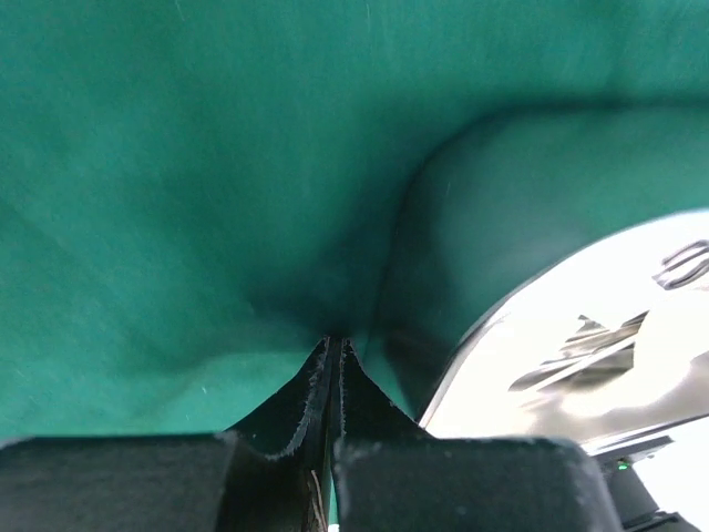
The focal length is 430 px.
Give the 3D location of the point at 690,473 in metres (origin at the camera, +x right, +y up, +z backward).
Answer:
(0.544, -0.337, -0.706)

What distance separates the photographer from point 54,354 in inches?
4.46

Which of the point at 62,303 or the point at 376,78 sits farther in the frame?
the point at 62,303

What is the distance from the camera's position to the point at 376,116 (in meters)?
0.086

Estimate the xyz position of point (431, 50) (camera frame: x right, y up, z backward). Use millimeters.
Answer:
(13, 40, -79)

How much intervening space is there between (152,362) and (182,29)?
0.096 metres

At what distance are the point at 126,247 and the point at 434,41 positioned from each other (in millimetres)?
76

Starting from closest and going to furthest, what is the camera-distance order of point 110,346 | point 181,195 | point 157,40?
point 157,40, point 181,195, point 110,346

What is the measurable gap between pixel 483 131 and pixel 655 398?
0.181 meters

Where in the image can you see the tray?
(576,344)

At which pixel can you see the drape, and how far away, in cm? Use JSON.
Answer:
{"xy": [199, 166], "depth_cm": 8.4}

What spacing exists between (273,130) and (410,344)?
62 mm

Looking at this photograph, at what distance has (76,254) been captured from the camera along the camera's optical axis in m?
0.092

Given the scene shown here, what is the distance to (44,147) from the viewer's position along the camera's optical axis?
0.241ft

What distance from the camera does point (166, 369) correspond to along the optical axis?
133 millimetres

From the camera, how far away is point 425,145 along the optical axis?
95mm

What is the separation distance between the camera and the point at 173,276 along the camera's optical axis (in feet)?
0.343

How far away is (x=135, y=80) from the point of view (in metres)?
0.070

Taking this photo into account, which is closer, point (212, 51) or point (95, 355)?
point (212, 51)
